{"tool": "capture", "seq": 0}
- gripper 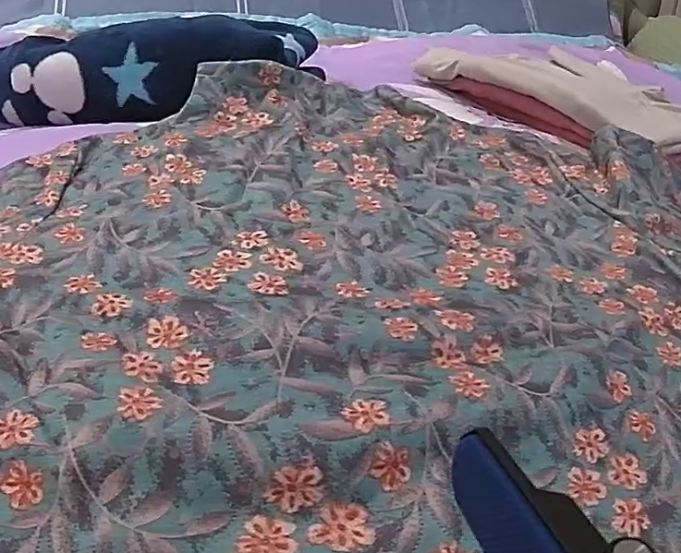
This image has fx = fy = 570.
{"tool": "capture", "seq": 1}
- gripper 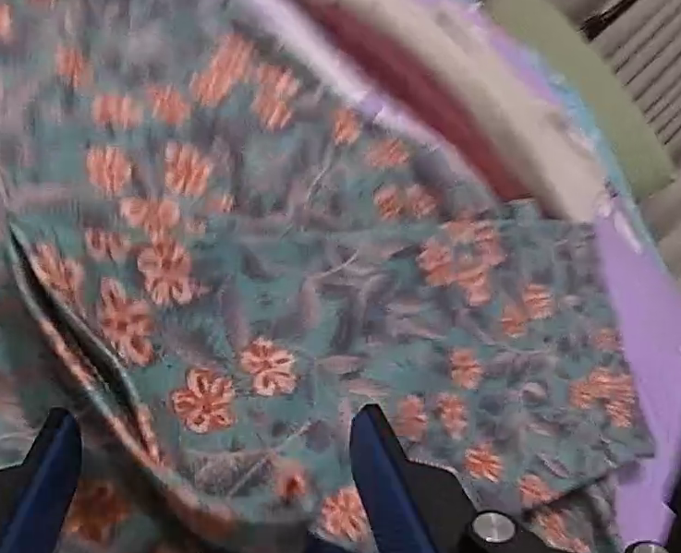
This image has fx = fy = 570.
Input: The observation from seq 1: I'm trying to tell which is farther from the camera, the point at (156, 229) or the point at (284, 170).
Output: point at (284, 170)
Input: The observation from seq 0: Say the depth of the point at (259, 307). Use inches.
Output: 10.3
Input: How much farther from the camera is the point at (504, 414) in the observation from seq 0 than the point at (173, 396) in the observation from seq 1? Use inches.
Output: 3.5
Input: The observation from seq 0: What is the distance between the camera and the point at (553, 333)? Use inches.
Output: 10.9
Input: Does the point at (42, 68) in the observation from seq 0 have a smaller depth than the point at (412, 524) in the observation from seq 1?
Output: No.
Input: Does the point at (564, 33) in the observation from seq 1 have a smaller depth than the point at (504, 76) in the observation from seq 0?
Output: No.
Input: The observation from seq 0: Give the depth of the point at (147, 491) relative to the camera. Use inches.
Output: 7.1
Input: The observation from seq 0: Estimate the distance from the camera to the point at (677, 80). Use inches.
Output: 31.9
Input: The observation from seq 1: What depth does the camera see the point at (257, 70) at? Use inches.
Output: 9.4
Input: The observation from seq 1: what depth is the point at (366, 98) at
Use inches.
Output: 12.5
